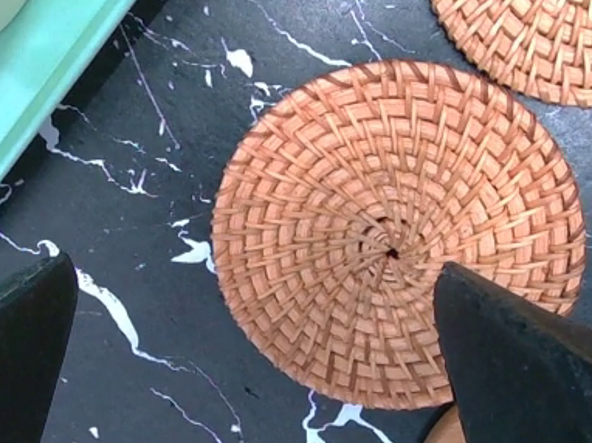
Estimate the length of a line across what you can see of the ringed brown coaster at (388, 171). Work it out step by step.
Actual size ≈ 9.8 cm
Opposite edges: (249, 335), (537, 123)
Apparent size = √((537 - 249)² + (335 - 123)²) = 358 px
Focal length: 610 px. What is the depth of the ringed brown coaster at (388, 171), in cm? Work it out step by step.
Depth = focal length · actual size / apparent size = 610 · 9.8 / 358 = 16.7 cm
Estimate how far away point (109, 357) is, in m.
0.21
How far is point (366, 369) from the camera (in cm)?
17.5
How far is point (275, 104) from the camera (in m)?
0.18
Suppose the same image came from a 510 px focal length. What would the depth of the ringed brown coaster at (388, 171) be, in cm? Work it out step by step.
Depth = focal length · actual size / apparent size = 510 · 9.8 / 358 = 14.0 cm
